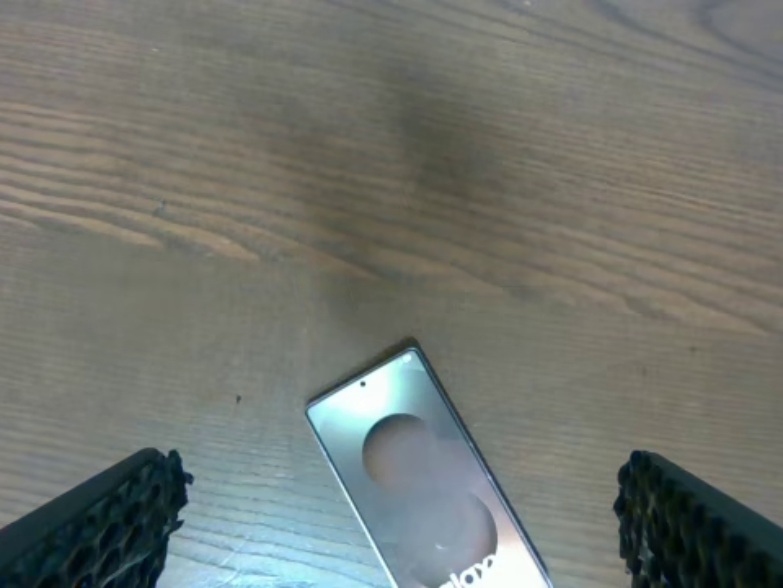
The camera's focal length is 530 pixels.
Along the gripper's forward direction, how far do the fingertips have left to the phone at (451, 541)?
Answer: 5.7 inches
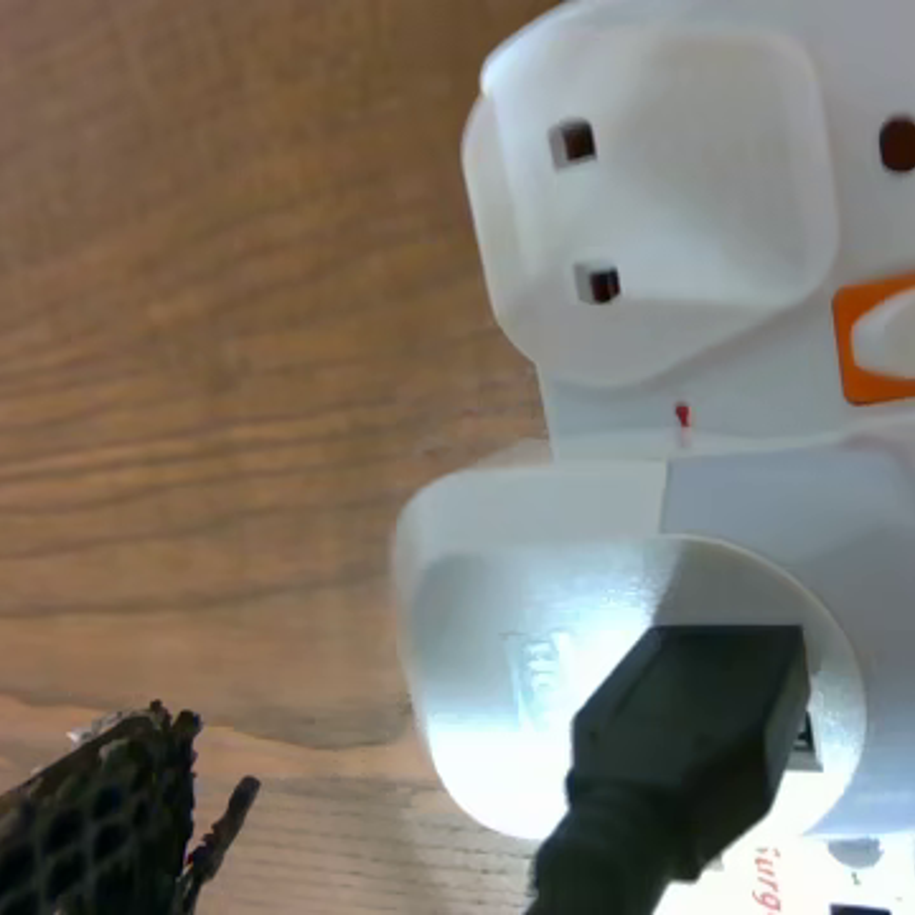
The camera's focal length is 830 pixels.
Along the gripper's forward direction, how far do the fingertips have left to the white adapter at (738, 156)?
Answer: 1.5 inches
